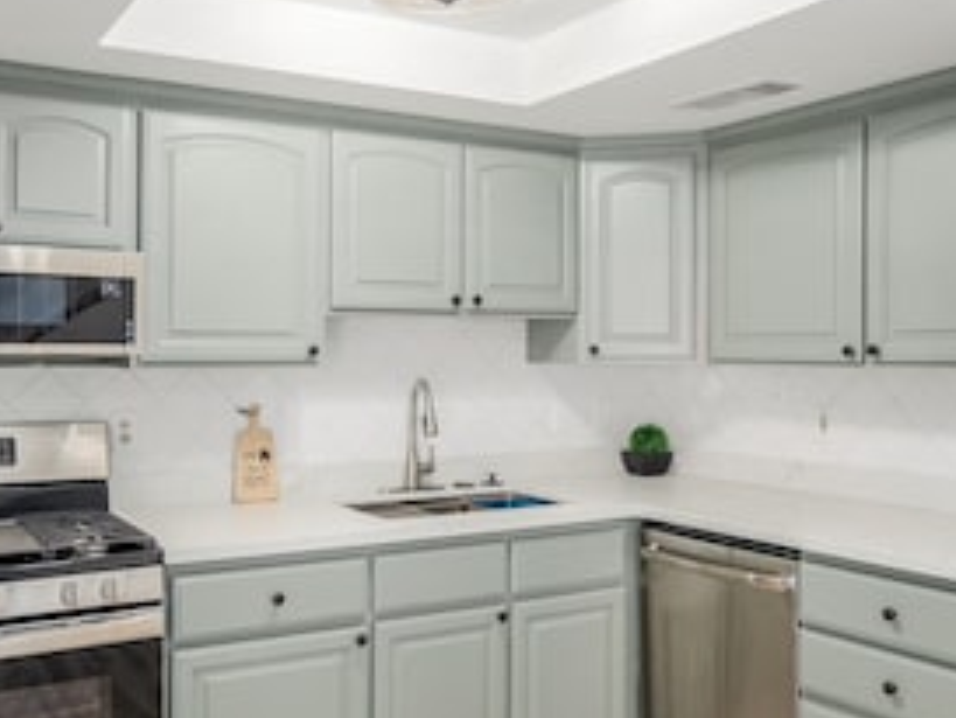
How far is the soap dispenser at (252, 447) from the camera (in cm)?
344.7
